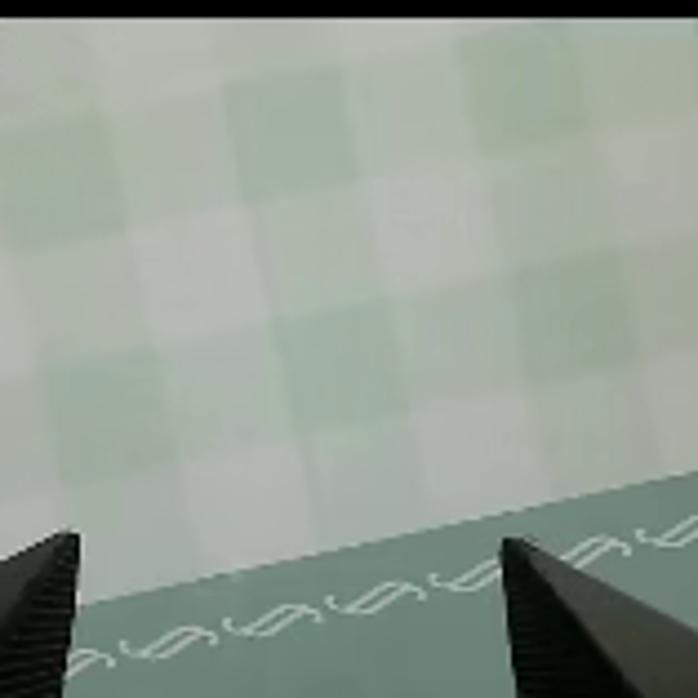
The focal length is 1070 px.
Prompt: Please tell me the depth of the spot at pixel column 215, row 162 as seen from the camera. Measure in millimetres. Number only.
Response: 346

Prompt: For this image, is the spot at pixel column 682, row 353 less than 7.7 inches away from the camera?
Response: no

